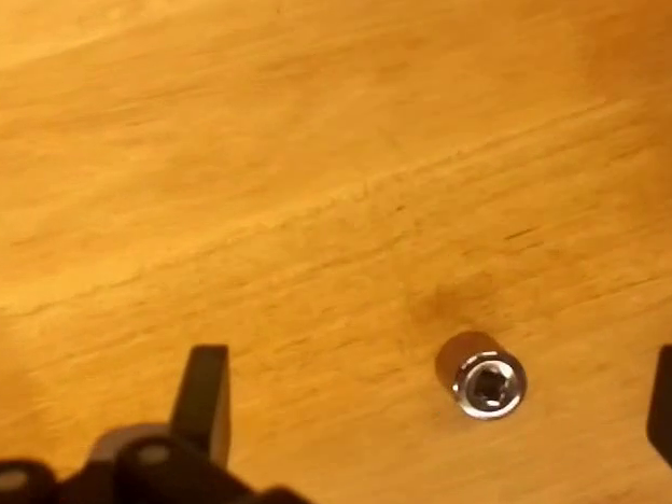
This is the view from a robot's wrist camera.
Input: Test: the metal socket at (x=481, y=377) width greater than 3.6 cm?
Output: Nope.
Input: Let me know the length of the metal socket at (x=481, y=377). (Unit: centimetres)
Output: 3.5 cm.
